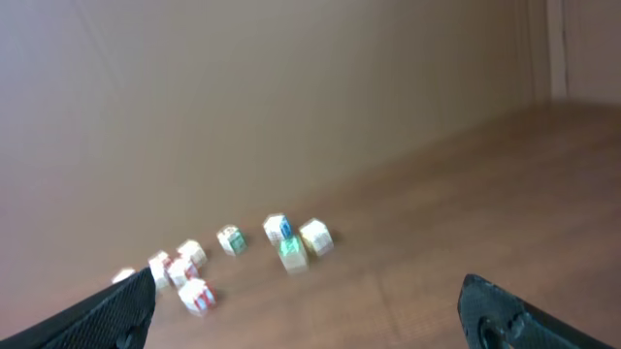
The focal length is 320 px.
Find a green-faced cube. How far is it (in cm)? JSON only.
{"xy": [292, 252], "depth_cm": 42.8}
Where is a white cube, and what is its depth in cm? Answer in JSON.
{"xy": [197, 296], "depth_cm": 42.3}
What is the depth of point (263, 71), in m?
0.57
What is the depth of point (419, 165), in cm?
57.4
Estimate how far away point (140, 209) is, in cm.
63.1
